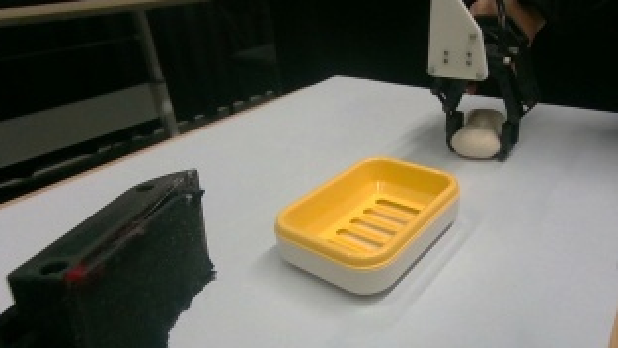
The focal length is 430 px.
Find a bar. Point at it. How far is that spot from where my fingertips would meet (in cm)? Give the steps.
Where the fingertips would meet: pixel (409, 202), depth ≈ 11.4 cm
Bar: pixel (478, 135), depth ≈ 43.5 cm
Forward = object depth - fingertip depth = 43.5 - 11.4 = 32.1 cm
Right of the fingertips ≈ 9.7 cm
Down from the fingertips ≈ -4.7 cm
Straight-line distance = √(forward² + right² + down²) = √(32.1² + 9.7² + (-4.7)²) = 33.9 cm
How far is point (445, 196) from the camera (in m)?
0.316
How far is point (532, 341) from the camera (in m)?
0.240
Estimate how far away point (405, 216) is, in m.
0.340
